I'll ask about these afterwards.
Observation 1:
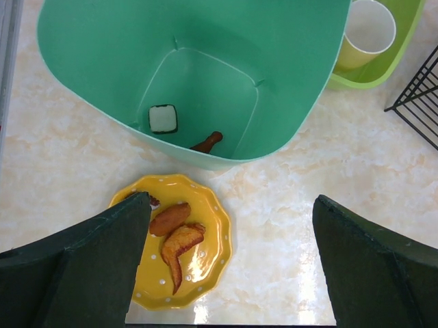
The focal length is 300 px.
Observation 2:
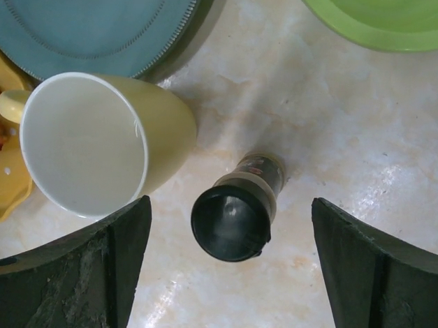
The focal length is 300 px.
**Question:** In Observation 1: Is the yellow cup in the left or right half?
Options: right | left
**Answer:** right

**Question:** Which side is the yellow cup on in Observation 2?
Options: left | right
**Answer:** left

